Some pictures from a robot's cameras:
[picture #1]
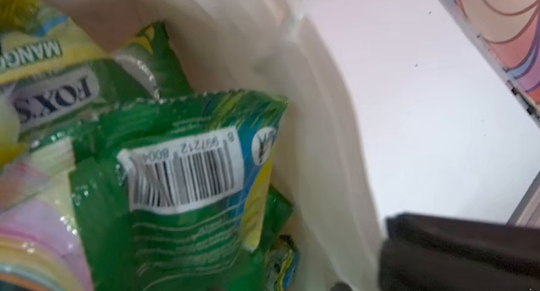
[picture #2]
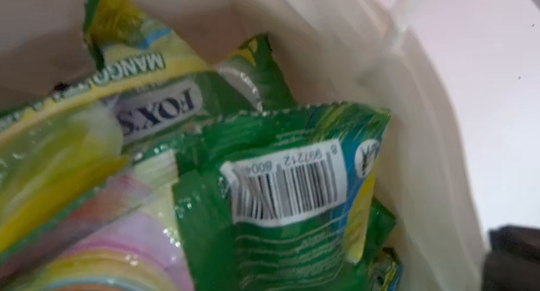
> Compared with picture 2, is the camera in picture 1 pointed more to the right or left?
Right.
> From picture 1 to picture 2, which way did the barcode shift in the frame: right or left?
Right.
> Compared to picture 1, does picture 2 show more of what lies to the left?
Yes.
